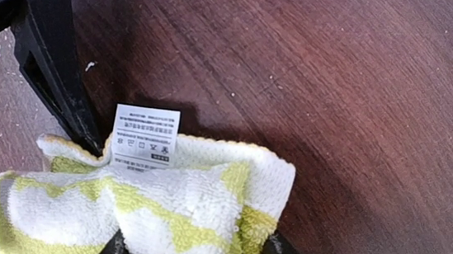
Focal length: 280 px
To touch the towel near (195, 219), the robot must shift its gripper 0.1 centimeters left, 2.7 centimeters up and 1.3 centimeters back.
